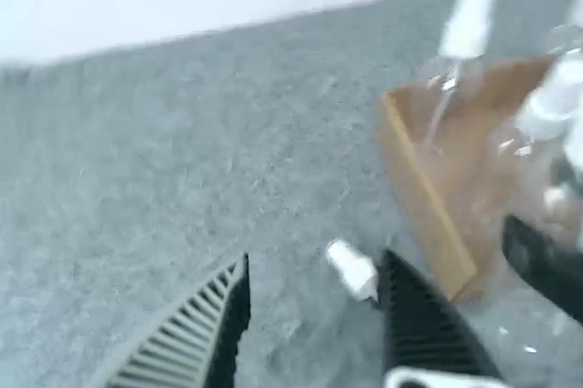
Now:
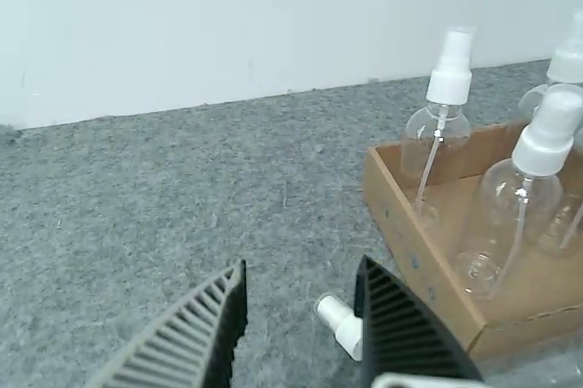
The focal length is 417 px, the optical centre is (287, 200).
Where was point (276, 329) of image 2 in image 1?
[290, 271]
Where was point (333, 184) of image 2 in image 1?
[344, 122]
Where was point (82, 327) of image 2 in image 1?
[118, 272]
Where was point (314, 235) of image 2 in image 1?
[324, 179]
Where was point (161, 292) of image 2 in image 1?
[184, 239]
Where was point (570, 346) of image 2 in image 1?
hidden
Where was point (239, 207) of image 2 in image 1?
[251, 151]
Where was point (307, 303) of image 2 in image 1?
[317, 248]
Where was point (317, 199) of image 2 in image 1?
[327, 140]
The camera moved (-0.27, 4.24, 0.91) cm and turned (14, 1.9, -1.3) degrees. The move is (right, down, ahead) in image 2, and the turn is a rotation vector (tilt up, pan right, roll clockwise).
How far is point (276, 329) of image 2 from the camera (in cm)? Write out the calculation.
Same point in image 1: (290, 271)
Lens distortion: small
Without the rotation = (290, 271) rotated by (-14, -1.9, 1.3) degrees = (273, 383)
Parallax in y = 383 - 329 = 54 px
Pixels from centre = 383 - 200 = 183 px
Depth = (focal length * move down - pixels from centre * move ahead) / parallax = (417 * 4.24 - 183 * 0.91) / 54 = (1768.08 - 166.53) / 54 = 1601.55 / 54 = 29.7 cm
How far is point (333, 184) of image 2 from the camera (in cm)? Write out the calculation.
Same point in image 1: (344, 122)
Lens distortion: small
Without the rotation = (344, 122) rotated by (-14, -1.9, 1.3) degrees = (330, 226)
Parallax in y = 226 - 184 = 42 px
Pixels from centre = 226 - 200 = 26 px
Depth = (focal length * move down - pixels from centre * move ahead) / parallax = (417 * 4.24 - 26 * 0.91) / 42 = (1768.08 - 23.66) / 42 = 1744.42 / 42 = 41.5 cm
